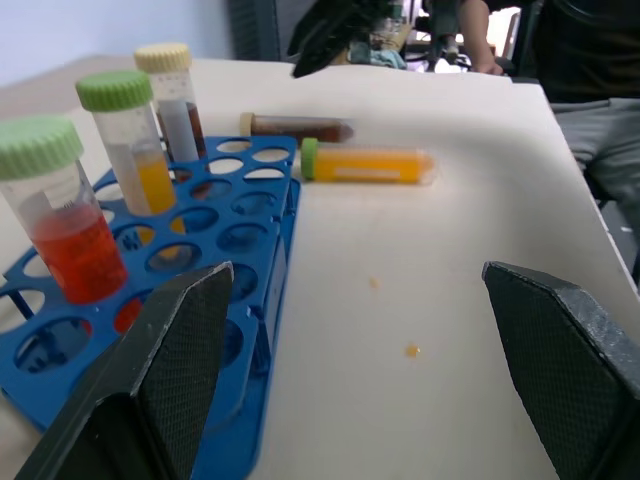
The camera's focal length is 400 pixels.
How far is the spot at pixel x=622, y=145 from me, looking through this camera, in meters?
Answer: approximately 0.892 meters
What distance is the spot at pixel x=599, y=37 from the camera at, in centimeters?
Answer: approximately 93.8 centimeters
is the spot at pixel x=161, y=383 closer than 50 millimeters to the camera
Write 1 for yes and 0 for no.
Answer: 0
